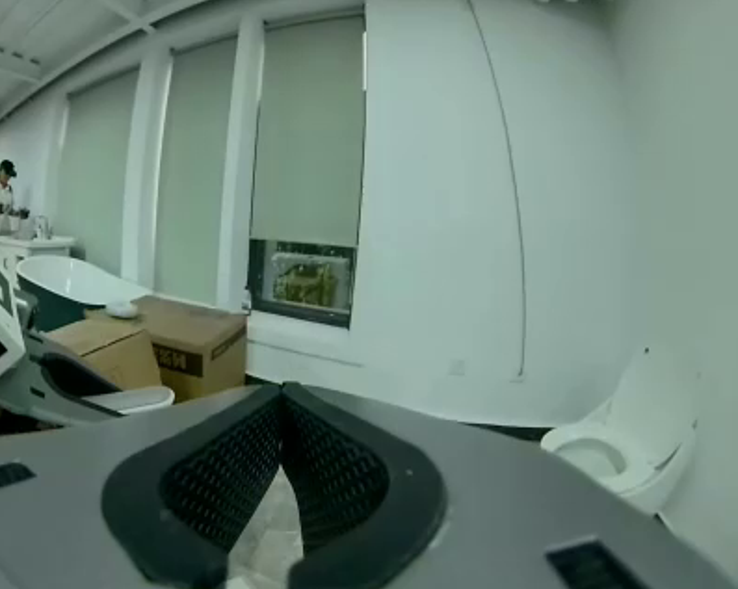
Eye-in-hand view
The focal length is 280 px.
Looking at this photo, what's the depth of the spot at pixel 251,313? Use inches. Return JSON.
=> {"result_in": 71.0}
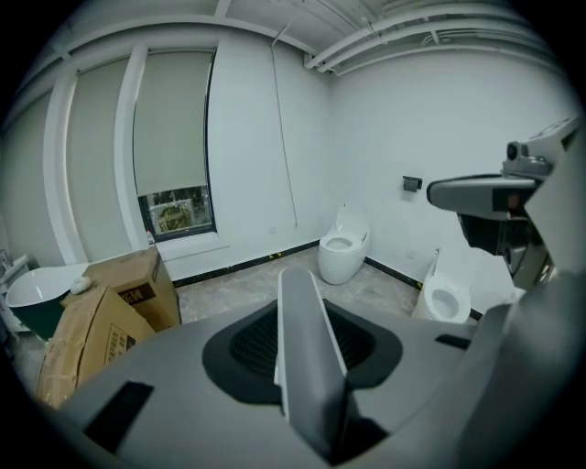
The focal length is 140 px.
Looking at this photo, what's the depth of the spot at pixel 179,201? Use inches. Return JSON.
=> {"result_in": 46.3}
